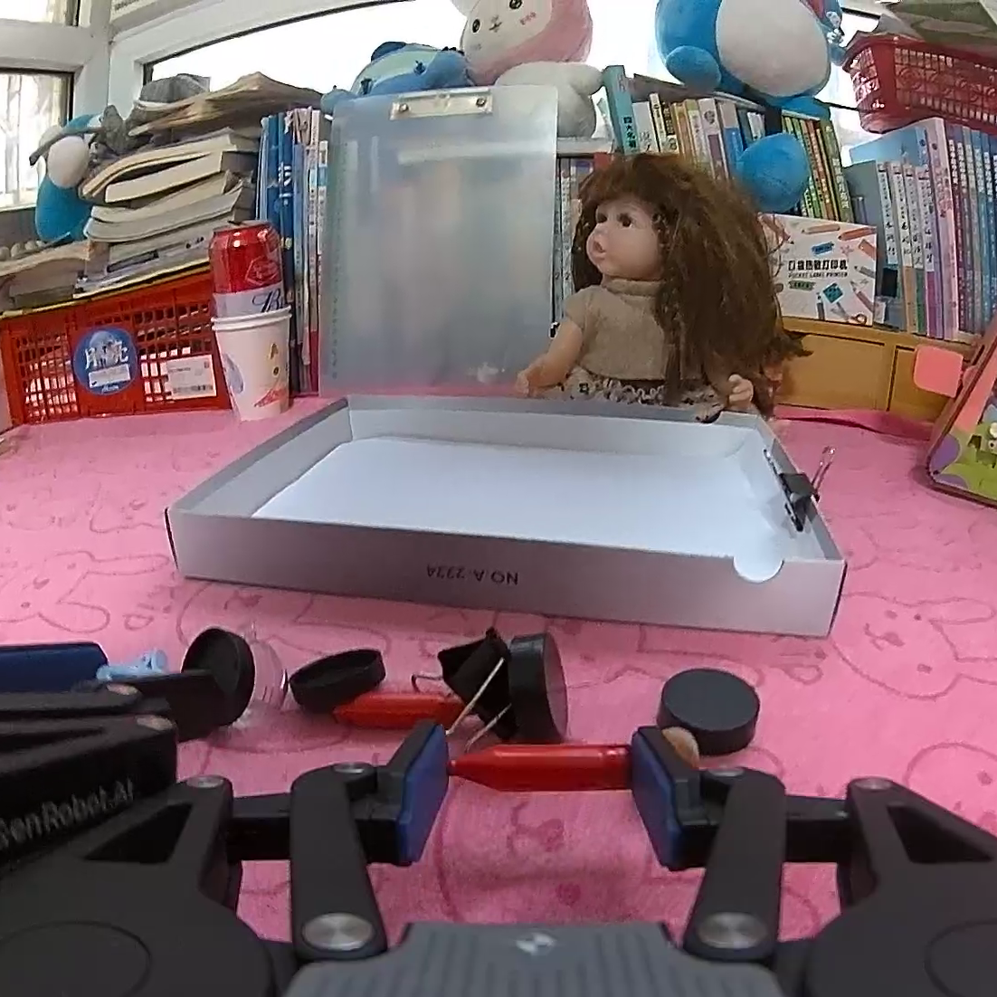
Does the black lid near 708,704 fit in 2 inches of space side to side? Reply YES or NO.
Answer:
YES
